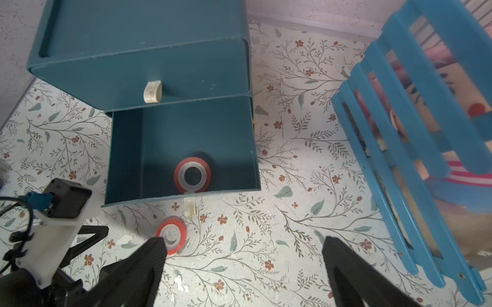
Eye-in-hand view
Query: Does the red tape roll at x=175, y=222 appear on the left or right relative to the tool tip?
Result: left
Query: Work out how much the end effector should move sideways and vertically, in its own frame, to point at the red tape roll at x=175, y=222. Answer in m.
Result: left 0.130 m, down 0.166 m
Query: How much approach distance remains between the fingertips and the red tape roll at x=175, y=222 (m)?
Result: about 0.167 m
